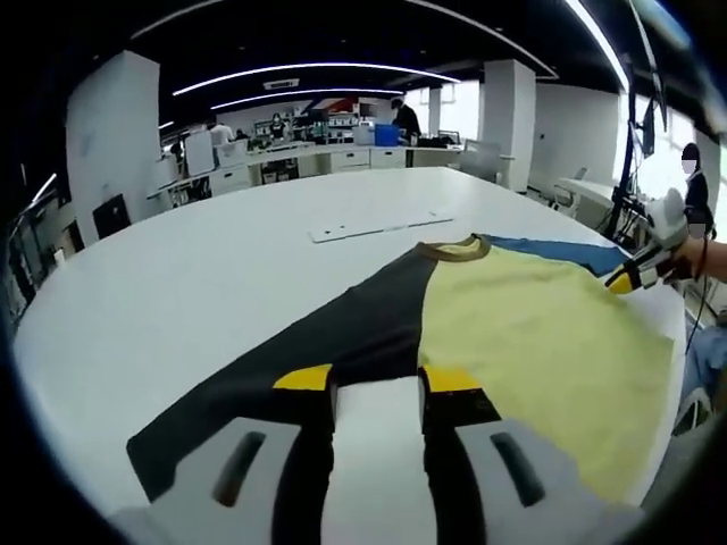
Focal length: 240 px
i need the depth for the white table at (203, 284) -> 30.2 centimeters
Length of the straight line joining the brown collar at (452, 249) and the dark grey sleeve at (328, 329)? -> 23.0 centimeters
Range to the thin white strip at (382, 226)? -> 44.9 centimeters
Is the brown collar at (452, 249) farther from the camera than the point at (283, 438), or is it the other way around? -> the brown collar at (452, 249)
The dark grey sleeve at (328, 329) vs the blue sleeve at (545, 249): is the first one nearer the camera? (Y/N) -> Y
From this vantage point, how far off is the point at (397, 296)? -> 27.5 centimeters
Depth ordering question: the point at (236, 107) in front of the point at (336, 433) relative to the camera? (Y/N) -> N
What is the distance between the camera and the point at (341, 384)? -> 18.2 centimeters
